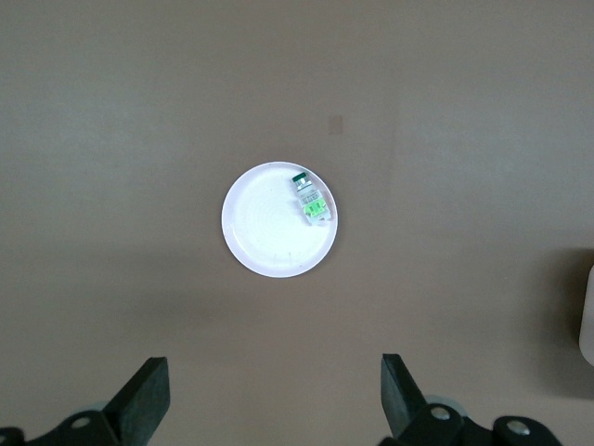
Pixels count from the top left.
Could you estimate how far the white plate located at column 277, row 224 is from the camera (centimetres)? Reply in plain English. -> Somewhere near 58.6 cm.
how wide would u say the white plate located at column 277, row 224 is
I need it in centimetres. Reply in plain English. -> 18.7 cm
